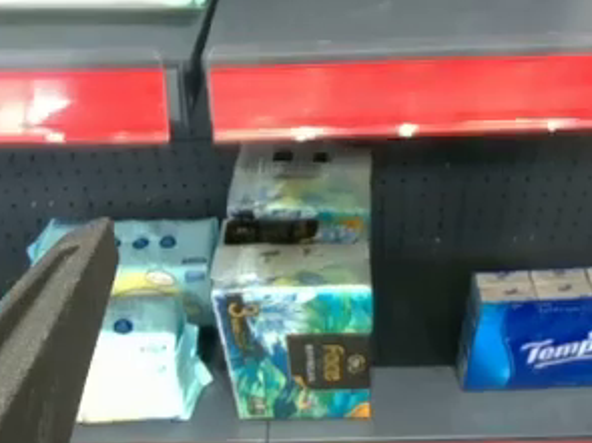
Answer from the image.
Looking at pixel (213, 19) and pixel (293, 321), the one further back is pixel (293, 321).
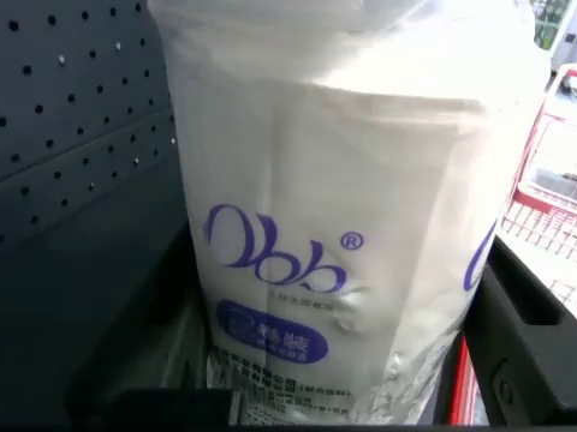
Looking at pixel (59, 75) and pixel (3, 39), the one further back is pixel (59, 75).
